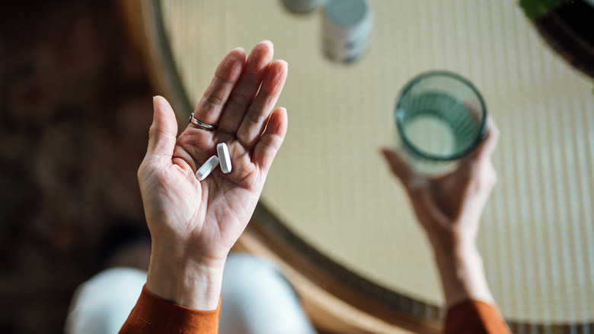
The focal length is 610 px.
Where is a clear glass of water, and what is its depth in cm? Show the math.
Pixel: (439, 120)
Edge pixels: (429, 173), (448, 72)
Apparent size = sqrt((448 - 429)**2 + (173 - 72)**2) = 103 px
Actual size ~ 9.0 cm
Distance = focal length * actual size / apparent size = 610 * 9.0 / 103 = 53.3 cm
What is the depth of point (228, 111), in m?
0.510
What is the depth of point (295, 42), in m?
0.612
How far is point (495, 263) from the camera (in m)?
0.568
